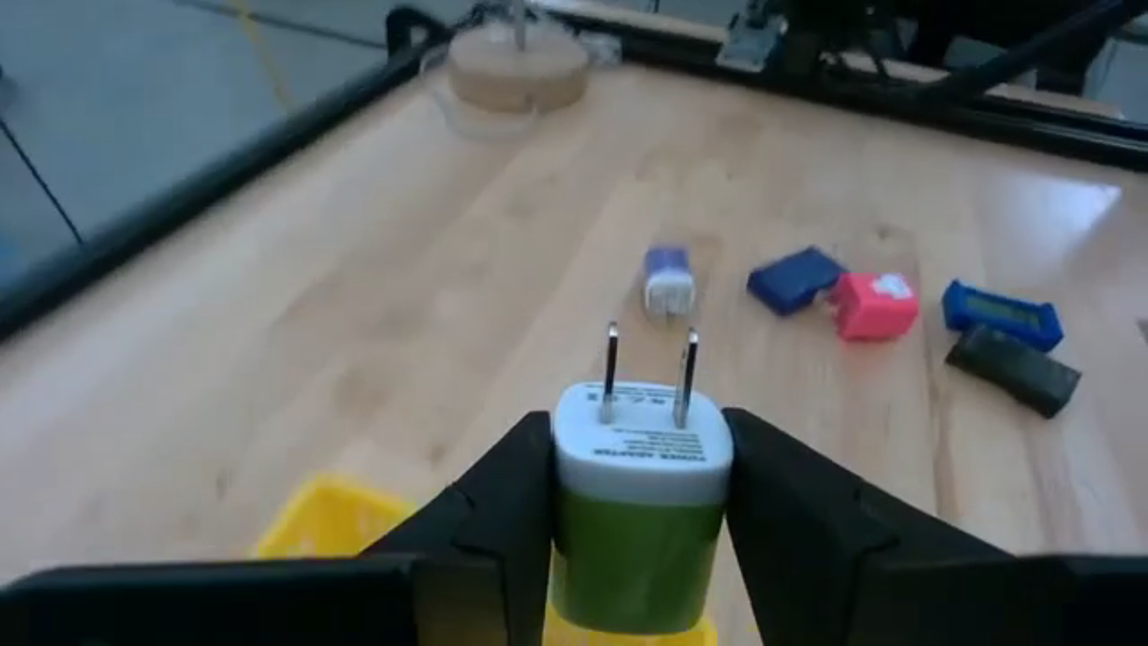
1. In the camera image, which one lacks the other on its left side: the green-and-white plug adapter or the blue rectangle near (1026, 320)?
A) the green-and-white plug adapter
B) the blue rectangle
A
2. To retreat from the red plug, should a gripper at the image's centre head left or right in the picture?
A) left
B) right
A
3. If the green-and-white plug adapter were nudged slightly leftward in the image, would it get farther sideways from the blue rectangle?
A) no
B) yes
B
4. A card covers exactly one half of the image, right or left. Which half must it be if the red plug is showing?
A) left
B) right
A
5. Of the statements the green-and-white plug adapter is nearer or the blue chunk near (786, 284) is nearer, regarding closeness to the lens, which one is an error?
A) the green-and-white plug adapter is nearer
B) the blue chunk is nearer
B
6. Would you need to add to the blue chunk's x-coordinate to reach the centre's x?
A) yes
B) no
B
